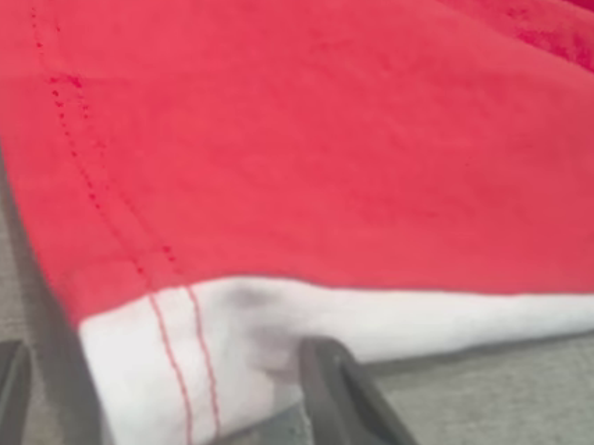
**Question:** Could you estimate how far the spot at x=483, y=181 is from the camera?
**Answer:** 15.5 centimetres

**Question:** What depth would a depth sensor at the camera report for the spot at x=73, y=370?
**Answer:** 9.7 centimetres

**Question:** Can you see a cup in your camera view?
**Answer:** No, there is no cup in view.

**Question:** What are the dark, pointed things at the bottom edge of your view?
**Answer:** The gripper's fingers.

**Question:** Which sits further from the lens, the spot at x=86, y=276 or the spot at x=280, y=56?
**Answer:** the spot at x=280, y=56

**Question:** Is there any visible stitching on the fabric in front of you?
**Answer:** Yes, two lines of stitching run along one side of it.

